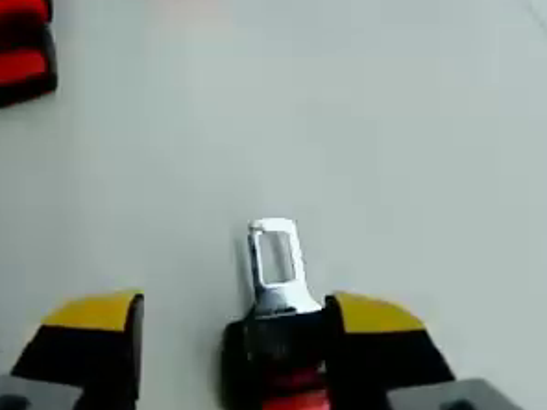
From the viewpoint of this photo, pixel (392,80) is 23.3 cm away.
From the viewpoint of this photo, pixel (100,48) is 19.6 cm away.
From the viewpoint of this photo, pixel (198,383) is 15.2 cm away.
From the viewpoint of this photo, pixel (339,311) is 10.4 cm away.
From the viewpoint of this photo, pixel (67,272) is 15.4 cm away.
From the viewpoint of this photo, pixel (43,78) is 16.5 cm away.
